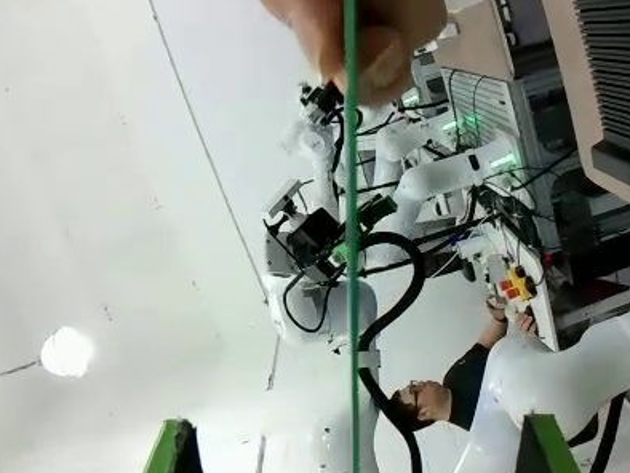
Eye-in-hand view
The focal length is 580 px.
[INFO] depth to the spot at pixel column 253, row 358 (feet): 17.1
[INFO] camera depth of the spot at pixel column 309, row 425 (feet): 13.6
[INFO] the spot at pixel column 106, row 264 z distance from camera (feet): 16.5
